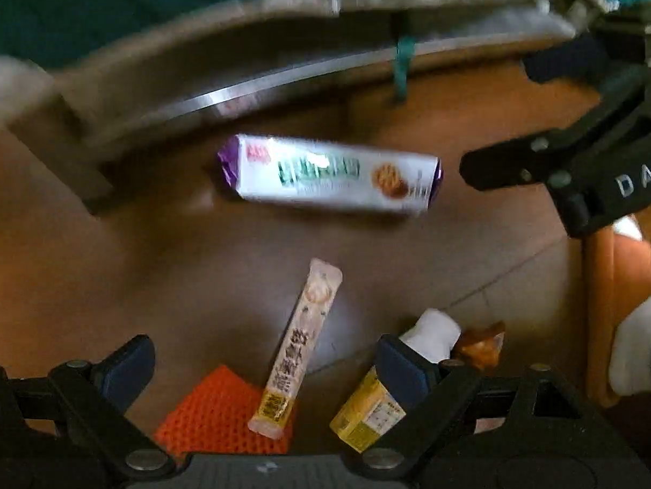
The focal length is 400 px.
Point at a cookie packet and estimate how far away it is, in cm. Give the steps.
Pixel: (268, 168)
Edge pixels: (326, 206), (332, 143)
Size in the image = √((332 - 326)² + (206 - 143)²) = 63 px
Actual size ≈ 5.0 cm
Distance = focal length · actual size / size in the image = 400 · 5.0 / 63 = 31.7 cm
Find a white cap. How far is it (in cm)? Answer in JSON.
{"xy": [435, 333], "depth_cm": 30.3}
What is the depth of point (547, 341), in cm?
35.7
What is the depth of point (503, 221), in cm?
37.9
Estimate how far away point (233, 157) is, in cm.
30.5
